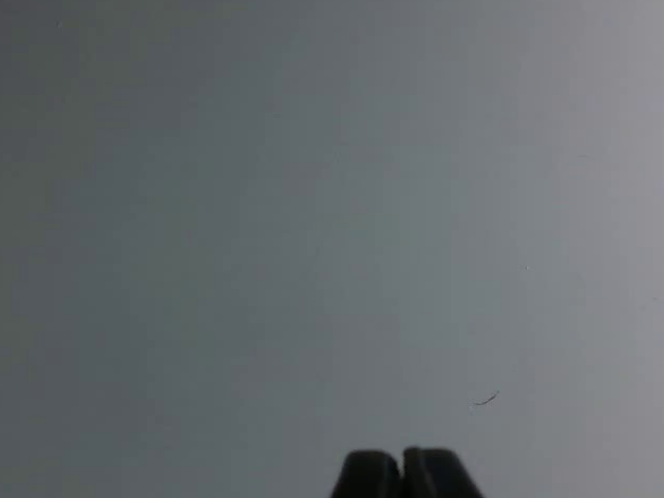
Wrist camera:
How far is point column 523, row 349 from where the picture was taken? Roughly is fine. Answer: ~66 cm
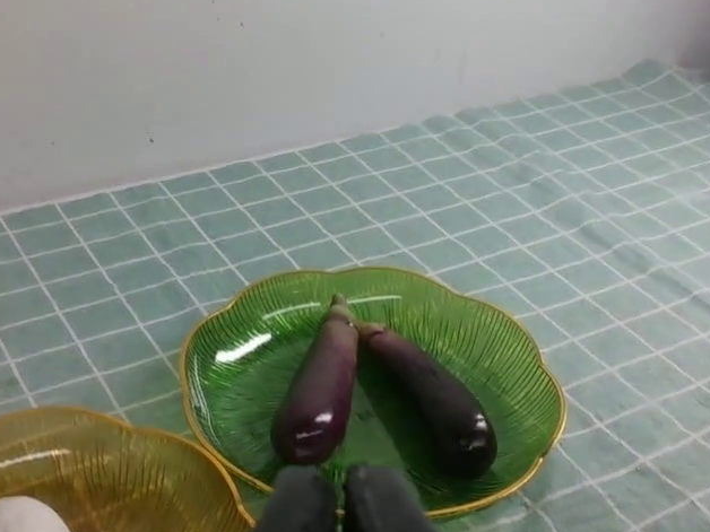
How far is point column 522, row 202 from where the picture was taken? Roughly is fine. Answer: ~93 cm
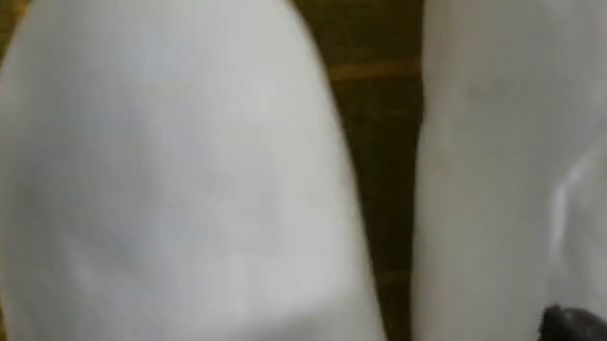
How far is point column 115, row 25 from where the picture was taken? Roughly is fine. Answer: ~11 cm
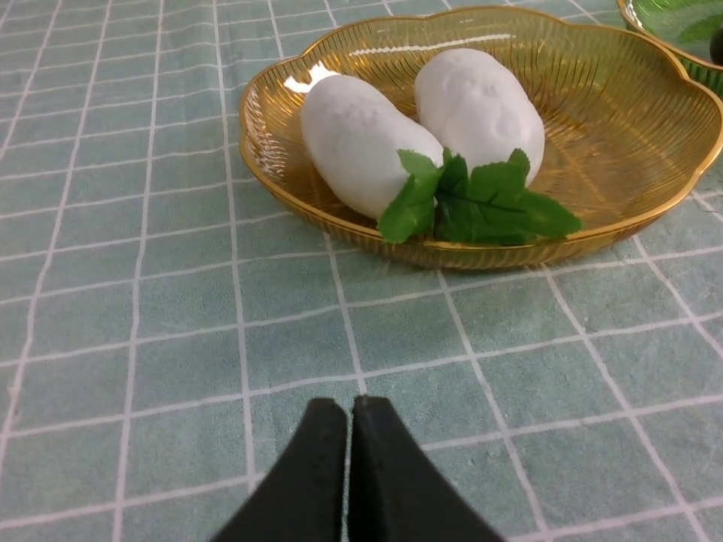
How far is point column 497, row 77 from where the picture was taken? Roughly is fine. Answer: ~35 cm
